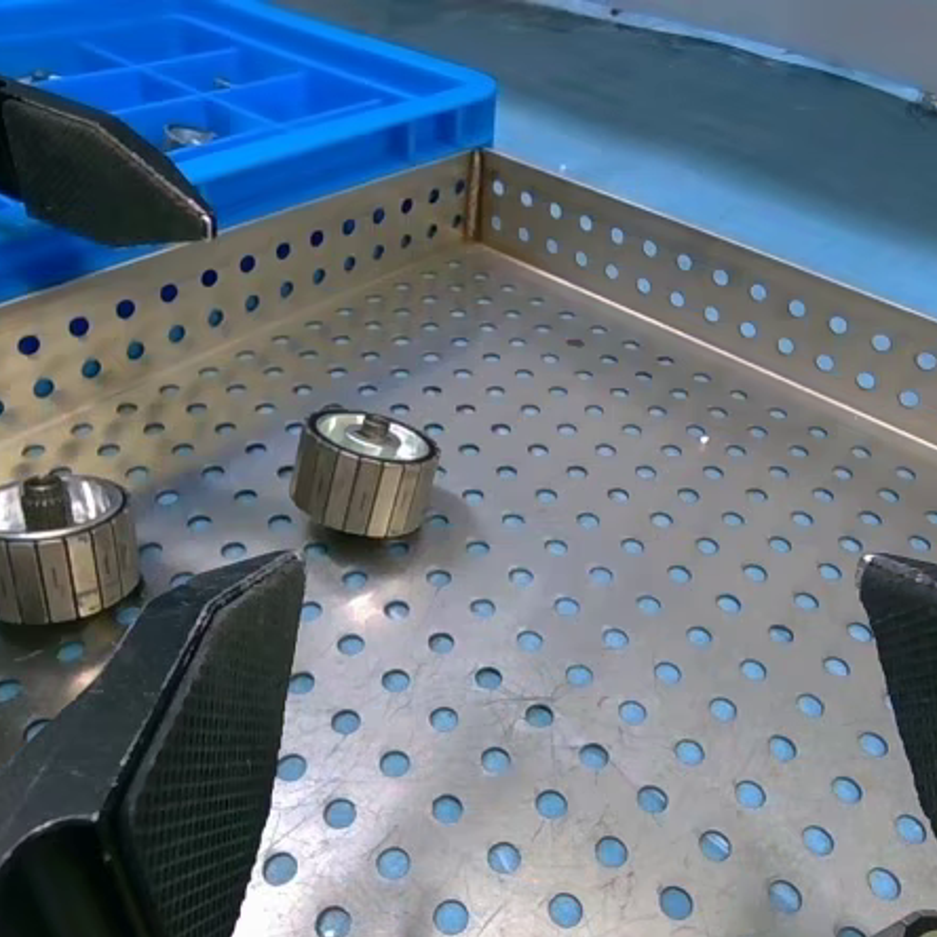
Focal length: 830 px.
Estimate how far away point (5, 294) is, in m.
0.224
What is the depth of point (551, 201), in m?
0.326
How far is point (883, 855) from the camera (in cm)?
16.9
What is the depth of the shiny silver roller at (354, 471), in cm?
20.9
